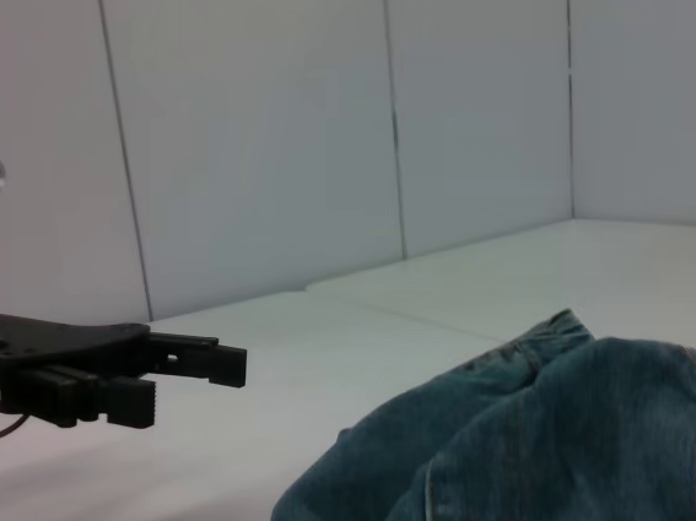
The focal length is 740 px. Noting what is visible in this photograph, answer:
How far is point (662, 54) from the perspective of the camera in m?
1.115

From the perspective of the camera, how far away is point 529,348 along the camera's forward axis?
410mm

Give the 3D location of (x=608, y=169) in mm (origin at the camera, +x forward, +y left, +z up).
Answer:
(1228, -433, 151)

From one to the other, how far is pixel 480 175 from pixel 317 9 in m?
0.369

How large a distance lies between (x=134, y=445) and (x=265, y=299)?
16.35 inches

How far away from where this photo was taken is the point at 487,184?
3.872 feet

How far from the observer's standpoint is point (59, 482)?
507 mm

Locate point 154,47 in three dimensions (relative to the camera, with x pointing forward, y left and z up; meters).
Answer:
(0.881, 0.226, 0.250)

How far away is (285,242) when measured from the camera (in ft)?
3.293

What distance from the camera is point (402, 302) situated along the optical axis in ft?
2.872

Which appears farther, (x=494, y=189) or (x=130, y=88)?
(x=494, y=189)

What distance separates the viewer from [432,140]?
111.0cm

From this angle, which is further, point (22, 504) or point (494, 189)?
point (494, 189)

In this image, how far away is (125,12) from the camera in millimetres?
860

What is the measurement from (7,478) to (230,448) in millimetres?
150

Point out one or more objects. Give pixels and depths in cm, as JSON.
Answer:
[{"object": "shorts", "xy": [562, 452], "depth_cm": 33.3}]

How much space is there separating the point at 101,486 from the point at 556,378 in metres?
0.315
